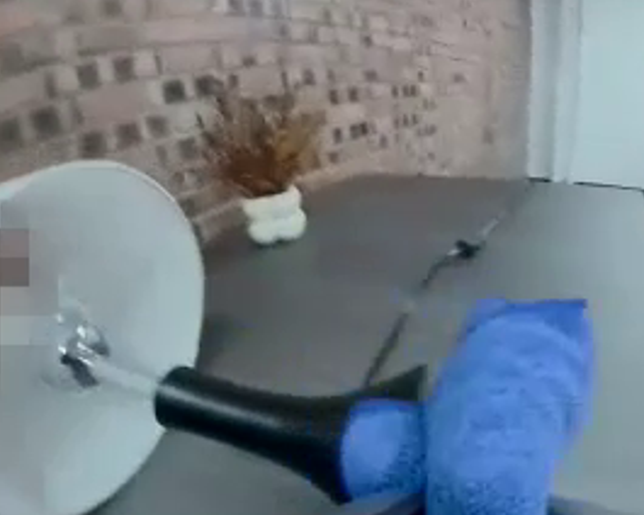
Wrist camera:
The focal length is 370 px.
Where along the depth axis is pixel (341, 117), counting from the camera? Reply in plain English. -> It's 119.6 cm away.
Along the viewing direction, how far away is pixel (589, 91)? Reply in plain English. -> Approximately 257.8 cm.
Please tell me the depth of pixel (628, 212) as seen from the camera. Reply in plain English. -> Roughly 52.5 cm.
Can you tell me whether pixel (246, 329) or pixel (224, 197) is closer to the camera? Reply in plain English. -> Pixel (246, 329).
Tell me the distance between the camera and pixel (569, 217). Reply in plain English. -> The camera is 54.0 cm from pixel (569, 217).
Please tell me the depth of pixel (630, 59) as seen from the camera. Reply in plain English. -> It's roughly 225.1 cm from the lens.
